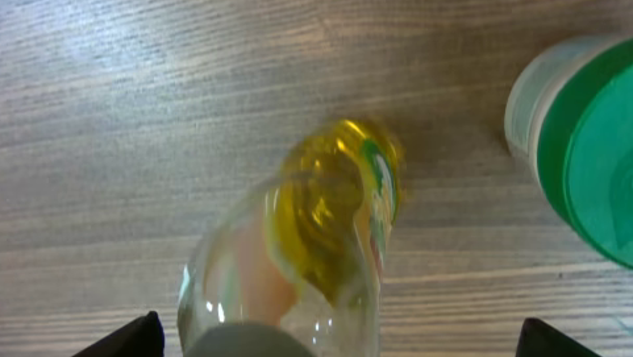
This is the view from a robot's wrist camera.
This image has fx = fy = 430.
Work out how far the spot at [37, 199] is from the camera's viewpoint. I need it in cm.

26.2

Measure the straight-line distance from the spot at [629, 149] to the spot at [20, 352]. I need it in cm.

37.6

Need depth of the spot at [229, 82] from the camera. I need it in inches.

8.4

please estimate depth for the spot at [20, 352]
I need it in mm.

308

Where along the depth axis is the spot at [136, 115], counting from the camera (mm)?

231

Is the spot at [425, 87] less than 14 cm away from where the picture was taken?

No.

